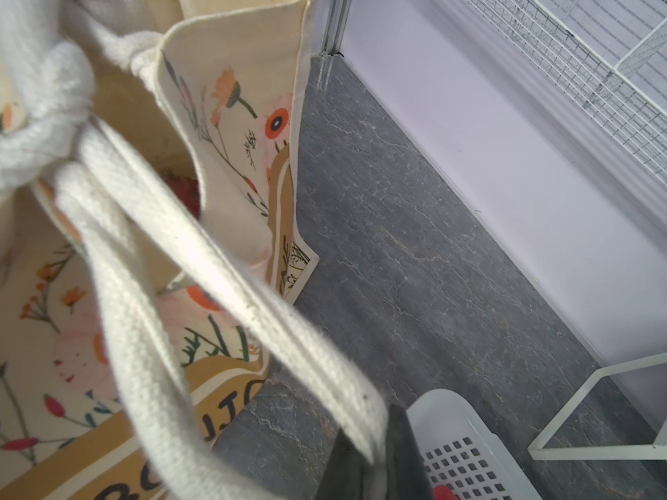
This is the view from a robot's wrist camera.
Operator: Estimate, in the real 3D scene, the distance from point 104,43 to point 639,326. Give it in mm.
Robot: I get 650 mm.
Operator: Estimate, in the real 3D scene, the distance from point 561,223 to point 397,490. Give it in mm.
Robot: I get 554 mm.
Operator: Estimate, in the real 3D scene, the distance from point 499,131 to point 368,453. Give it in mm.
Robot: I get 567 mm.
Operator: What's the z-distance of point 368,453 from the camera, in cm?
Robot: Somewhere near 7.3 cm.
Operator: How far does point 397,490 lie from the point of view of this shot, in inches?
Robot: The depth is 2.5 in.
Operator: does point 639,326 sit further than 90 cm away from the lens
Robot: No.
